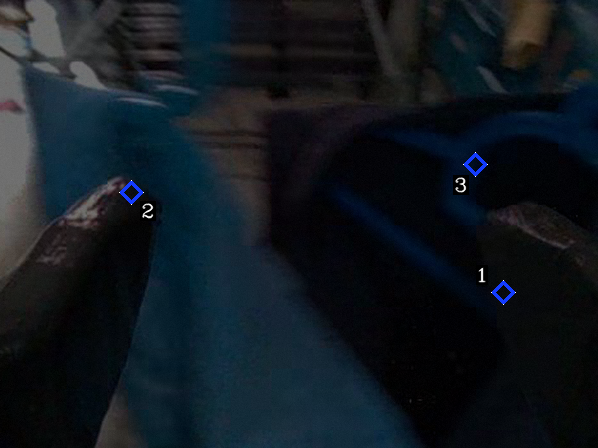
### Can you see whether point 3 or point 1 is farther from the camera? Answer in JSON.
{"result": "point 3"}

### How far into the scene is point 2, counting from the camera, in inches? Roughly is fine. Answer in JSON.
{"result_in": 4}

